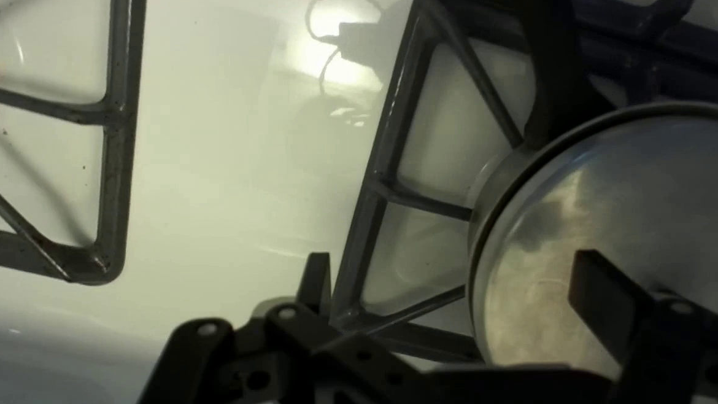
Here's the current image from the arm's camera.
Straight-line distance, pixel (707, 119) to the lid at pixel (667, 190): 3.1 centimetres.
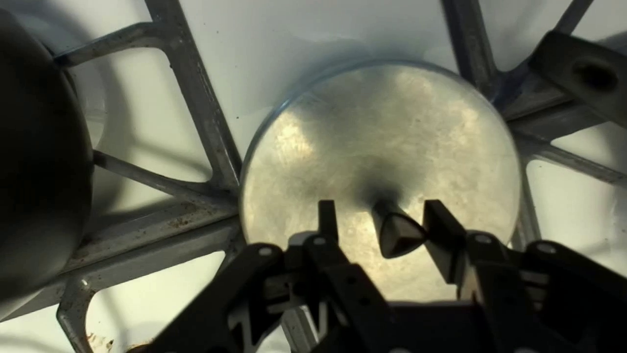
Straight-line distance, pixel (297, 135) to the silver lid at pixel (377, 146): 4.1 centimetres.
